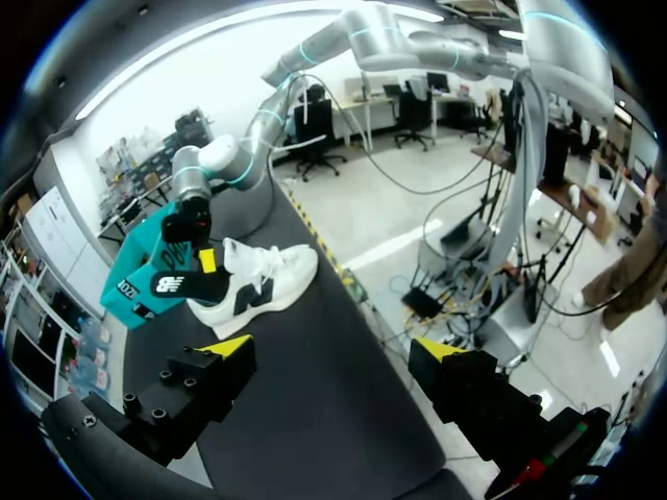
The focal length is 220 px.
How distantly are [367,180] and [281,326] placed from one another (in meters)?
2.21

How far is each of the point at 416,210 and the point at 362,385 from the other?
1777 mm

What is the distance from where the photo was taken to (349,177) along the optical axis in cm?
245.8

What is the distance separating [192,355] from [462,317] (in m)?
1.13

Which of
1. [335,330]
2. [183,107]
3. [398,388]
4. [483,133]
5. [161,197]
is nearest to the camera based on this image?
[398,388]

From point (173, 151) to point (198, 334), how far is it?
2.77m

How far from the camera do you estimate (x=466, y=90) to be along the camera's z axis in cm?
296.4

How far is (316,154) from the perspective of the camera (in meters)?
2.51

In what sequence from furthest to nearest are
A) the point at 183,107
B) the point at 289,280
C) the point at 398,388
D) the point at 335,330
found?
the point at 183,107, the point at 289,280, the point at 335,330, the point at 398,388

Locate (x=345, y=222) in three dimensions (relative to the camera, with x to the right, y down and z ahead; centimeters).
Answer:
(9.8, -28.3, 186.5)

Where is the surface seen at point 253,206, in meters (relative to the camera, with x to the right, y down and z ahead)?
(-0.302, -0.184, 0.778)

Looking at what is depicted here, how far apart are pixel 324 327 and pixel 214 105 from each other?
126.54 inches

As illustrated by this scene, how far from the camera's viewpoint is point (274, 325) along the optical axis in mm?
410

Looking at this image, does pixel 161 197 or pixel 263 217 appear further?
pixel 161 197

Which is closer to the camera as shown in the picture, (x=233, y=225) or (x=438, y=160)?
(x=233, y=225)

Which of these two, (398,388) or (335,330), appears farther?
(335,330)

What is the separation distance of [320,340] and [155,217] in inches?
31.75

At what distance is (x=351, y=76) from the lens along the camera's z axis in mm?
2591

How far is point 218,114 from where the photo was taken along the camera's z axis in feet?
7.37

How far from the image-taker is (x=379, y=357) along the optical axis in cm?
33.1

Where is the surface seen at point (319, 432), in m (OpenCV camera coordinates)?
(-0.022, 0.271, 0.256)

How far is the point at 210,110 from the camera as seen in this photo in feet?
7.08

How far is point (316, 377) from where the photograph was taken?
325 mm
